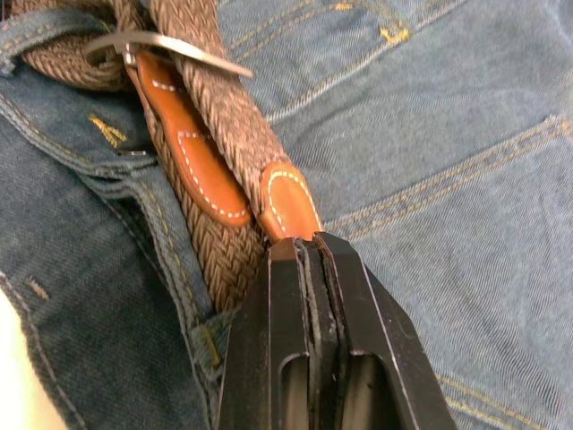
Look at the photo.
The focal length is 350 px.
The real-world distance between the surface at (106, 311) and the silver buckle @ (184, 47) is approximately 3 inches.
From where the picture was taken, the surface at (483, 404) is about 5 inches away.
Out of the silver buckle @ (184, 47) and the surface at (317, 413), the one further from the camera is the silver buckle @ (184, 47).
